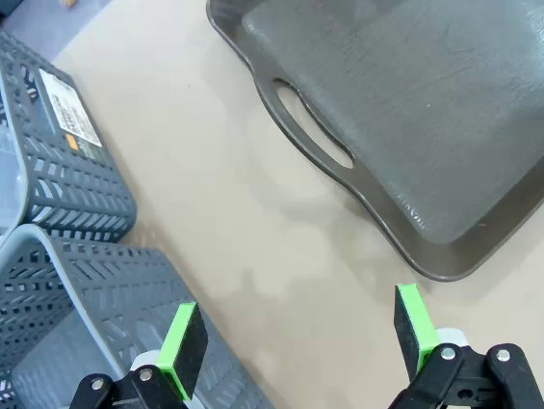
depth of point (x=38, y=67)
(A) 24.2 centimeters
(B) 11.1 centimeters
(A) 24.2 centimeters
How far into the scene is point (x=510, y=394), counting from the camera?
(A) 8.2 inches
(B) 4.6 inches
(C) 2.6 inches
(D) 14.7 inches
(C) 2.6 inches
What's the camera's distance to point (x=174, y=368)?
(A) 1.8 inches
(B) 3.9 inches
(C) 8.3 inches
(B) 3.9 inches
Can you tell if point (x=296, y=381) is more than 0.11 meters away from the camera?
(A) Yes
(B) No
(A) Yes
